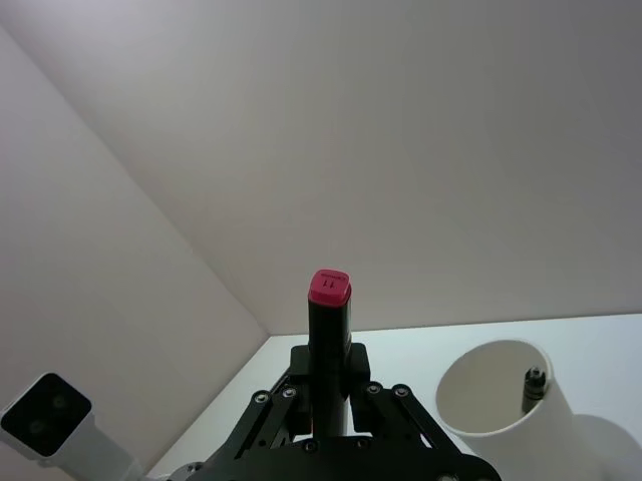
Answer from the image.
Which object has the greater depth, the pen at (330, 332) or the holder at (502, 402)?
The holder.
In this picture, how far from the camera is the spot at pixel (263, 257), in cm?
Approximately 77.6 cm.
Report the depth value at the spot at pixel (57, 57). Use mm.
Approximately 733 mm.
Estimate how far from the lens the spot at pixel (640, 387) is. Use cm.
Approximately 34.0 cm.
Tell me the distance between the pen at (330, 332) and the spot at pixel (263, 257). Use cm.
Approximately 64.1 cm.
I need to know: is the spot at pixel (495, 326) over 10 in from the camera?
Yes.
